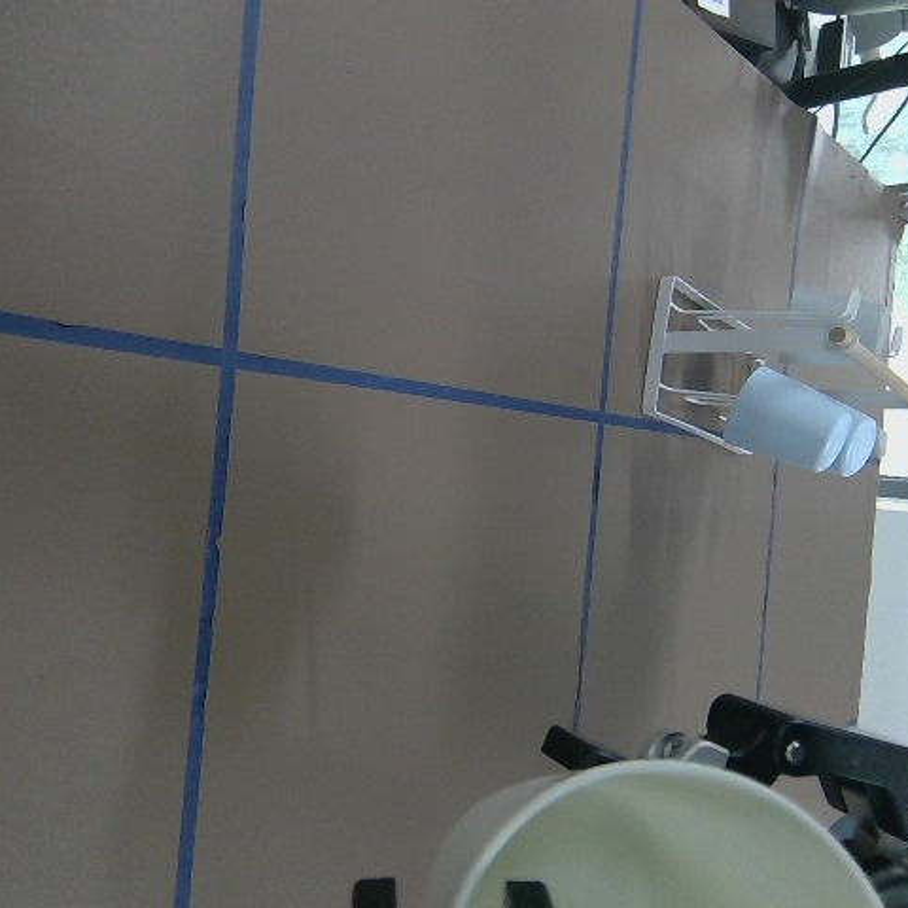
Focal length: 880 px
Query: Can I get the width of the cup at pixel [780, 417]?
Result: The cup at pixel [780, 417]: about 6.9 centimetres.
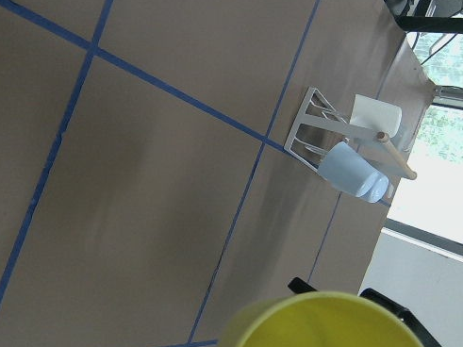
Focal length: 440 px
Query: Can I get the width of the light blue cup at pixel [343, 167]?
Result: The light blue cup at pixel [343, 167]: about 9.7 centimetres.
